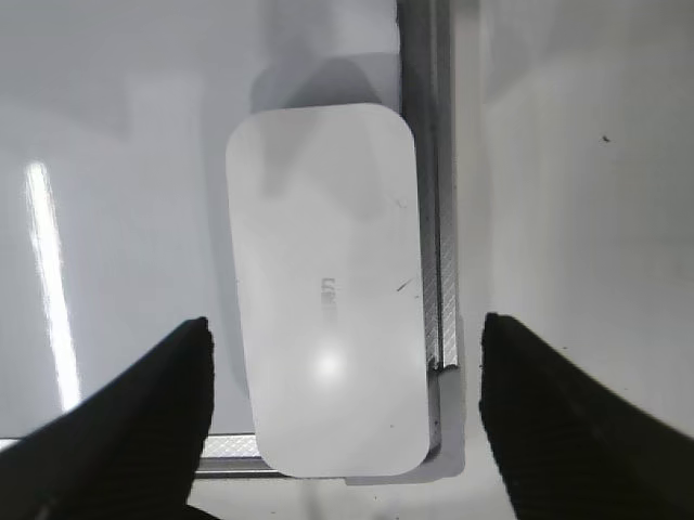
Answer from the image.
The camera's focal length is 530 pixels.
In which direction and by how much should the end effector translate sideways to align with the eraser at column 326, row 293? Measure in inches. The left-right offset of the eraser at column 326, row 293 with respect to the end effector is 0.2 inches to the left.
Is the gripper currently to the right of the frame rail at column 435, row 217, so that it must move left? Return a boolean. False
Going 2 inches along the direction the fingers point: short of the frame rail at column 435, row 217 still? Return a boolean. True
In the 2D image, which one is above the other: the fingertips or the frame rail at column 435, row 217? In the 2D image, the frame rail at column 435, row 217 is above the fingertips.
